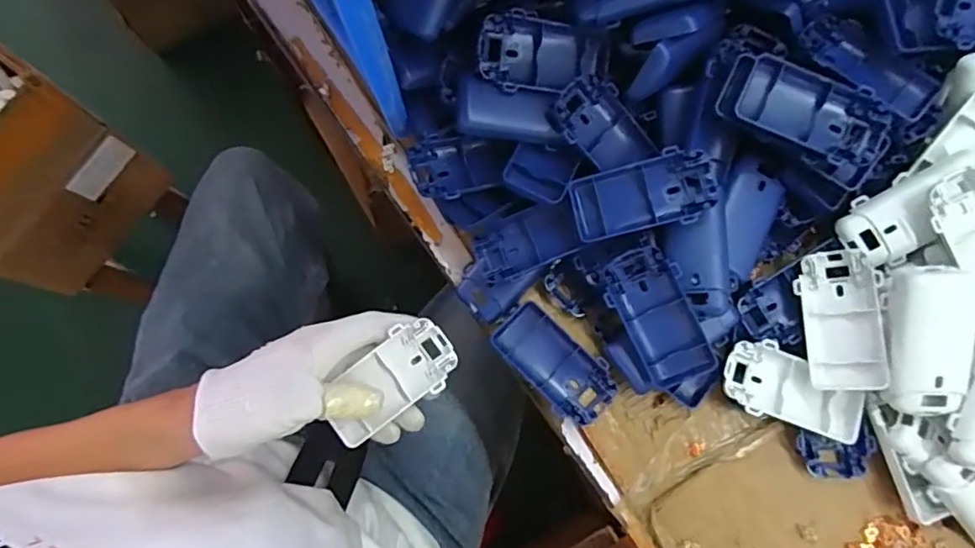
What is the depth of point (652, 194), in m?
0.395
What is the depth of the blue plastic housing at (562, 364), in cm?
43.6
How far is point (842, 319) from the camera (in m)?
0.395
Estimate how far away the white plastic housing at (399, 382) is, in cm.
39.9
